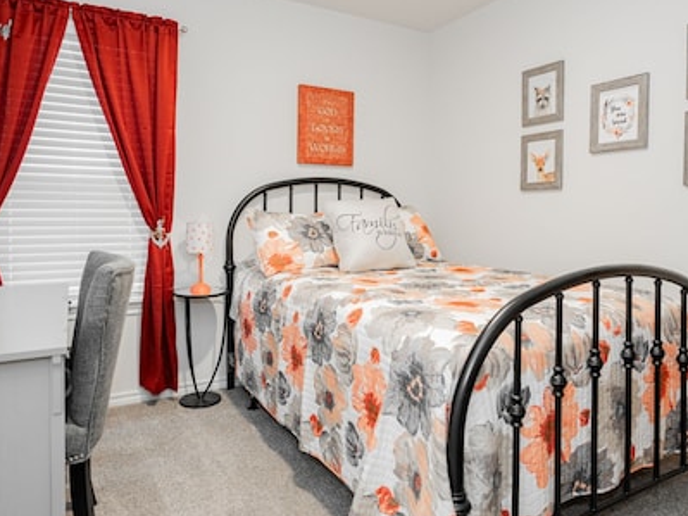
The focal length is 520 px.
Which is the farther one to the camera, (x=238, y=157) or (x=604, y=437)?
(x=238, y=157)

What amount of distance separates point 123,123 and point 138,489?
1791 mm

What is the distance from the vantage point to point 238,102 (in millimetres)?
3180

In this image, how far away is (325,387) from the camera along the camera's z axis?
2.01 meters

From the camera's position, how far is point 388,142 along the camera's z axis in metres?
3.77

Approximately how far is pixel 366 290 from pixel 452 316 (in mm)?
588

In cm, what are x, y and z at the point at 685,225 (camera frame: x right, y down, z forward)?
(155, -15, 234)

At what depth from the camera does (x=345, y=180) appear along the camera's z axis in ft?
11.7

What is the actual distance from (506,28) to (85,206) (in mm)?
2721

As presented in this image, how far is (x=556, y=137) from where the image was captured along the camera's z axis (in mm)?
2897

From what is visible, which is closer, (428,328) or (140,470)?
(428,328)

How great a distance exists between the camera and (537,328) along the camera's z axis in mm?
1554

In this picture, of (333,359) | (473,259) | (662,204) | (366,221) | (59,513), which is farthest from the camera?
(473,259)

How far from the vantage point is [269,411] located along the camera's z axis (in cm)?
257

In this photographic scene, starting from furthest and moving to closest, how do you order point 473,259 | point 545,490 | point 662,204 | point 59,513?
point 473,259, point 662,204, point 545,490, point 59,513

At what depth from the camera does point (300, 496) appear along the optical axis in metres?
2.06

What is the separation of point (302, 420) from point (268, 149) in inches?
70.7

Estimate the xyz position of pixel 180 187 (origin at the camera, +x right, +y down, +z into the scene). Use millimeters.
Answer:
(-954, -417, 3032)

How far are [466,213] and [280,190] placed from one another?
129cm

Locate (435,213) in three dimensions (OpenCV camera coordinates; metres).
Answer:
(0.69, -0.34, 3.88)

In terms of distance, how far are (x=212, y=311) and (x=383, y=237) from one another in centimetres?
116

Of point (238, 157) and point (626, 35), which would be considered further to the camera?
point (238, 157)

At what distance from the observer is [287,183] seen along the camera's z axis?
3.33 metres
